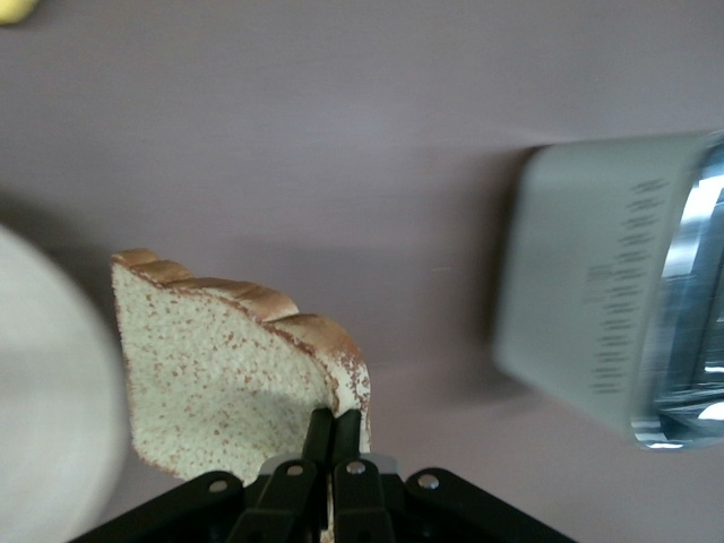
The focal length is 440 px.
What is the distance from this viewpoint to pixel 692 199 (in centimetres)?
29.1

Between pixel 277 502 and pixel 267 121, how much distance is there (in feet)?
0.952

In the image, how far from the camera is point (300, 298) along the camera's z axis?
371 millimetres

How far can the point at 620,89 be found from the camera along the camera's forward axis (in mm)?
481

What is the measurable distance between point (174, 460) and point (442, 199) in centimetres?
30.8

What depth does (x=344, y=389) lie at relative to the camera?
152mm

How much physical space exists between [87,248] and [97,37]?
0.136 metres

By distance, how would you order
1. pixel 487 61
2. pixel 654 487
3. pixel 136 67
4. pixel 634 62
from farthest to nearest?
pixel 654 487 → pixel 634 62 → pixel 487 61 → pixel 136 67

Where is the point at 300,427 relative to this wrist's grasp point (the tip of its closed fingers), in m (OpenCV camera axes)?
(-0.013, -0.003, -0.001)

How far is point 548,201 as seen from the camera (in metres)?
0.403

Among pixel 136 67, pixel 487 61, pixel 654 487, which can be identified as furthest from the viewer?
pixel 654 487

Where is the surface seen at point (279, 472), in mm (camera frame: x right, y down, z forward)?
(-23, 53, 116)

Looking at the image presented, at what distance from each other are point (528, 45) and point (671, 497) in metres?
0.744

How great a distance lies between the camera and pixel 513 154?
1.432 feet

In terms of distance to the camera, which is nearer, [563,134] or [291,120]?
[291,120]

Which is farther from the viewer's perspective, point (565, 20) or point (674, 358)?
point (565, 20)

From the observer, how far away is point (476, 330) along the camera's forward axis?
18.19 inches

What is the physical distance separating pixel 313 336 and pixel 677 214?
10.88 inches

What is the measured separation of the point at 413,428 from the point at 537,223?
24.0 centimetres

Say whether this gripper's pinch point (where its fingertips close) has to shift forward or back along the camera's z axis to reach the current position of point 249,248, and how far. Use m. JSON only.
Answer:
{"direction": "forward", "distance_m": 0.181}

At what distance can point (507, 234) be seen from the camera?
452 millimetres

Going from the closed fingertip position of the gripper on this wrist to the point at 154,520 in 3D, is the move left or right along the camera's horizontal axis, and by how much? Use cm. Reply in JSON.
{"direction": "left", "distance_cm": 3.6}

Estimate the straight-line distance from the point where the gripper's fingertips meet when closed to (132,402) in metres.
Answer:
0.101

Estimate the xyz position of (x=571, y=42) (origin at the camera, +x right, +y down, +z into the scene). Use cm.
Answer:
(21.0, -23.4, 44.0)

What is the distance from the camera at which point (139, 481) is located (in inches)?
13.69

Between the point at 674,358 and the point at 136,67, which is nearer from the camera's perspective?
the point at 136,67

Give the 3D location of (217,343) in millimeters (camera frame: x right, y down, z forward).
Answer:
(-58, 27, 171)
